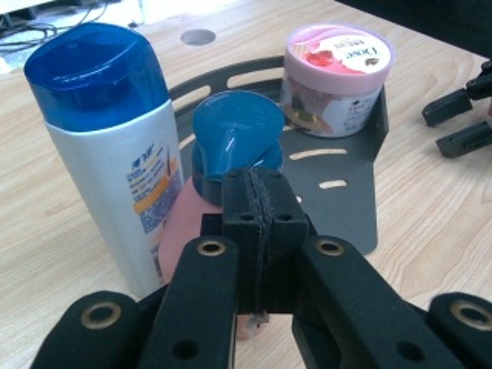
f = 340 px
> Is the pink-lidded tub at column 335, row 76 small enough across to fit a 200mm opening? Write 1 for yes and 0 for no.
1
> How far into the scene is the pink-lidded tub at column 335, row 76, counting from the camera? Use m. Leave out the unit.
0.275
